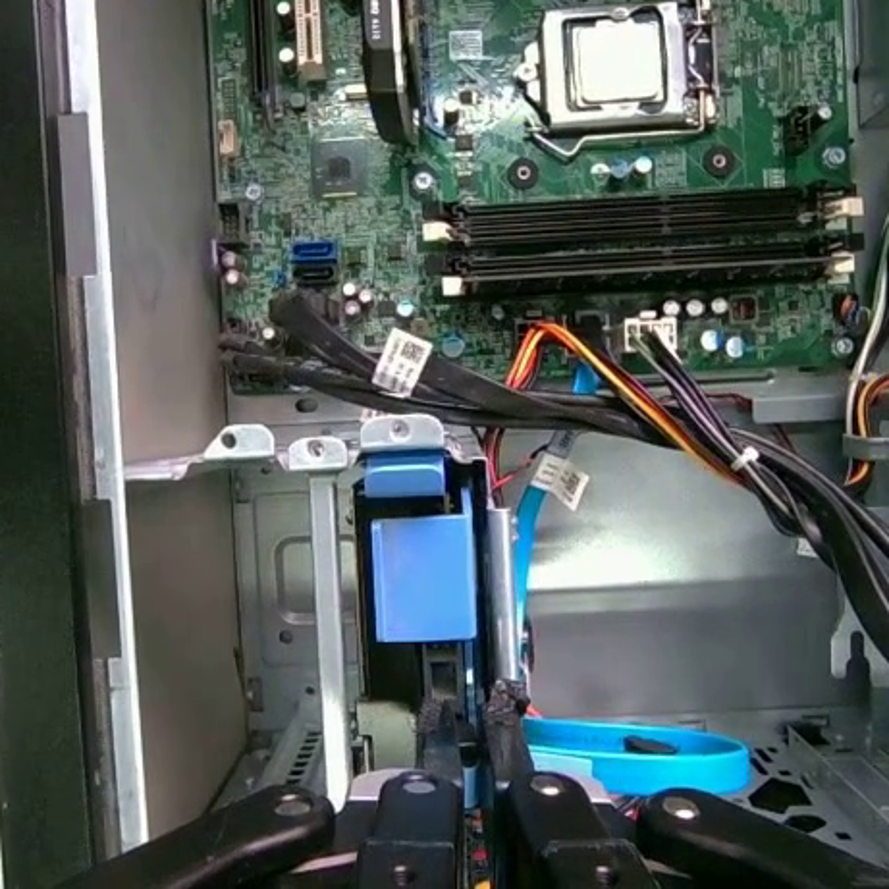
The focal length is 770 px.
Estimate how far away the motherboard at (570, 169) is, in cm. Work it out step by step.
Real size ~ 24.3 cm
Endpoints: (218, 169), (851, 169)
Apparent size = 851 - 218 = 633 px
Distance from the camera = focal length * real size / apparent size = 770 * 24.3 / 633 = 29.6 cm
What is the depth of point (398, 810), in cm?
10.5
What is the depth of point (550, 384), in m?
0.29
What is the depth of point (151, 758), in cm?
20.4
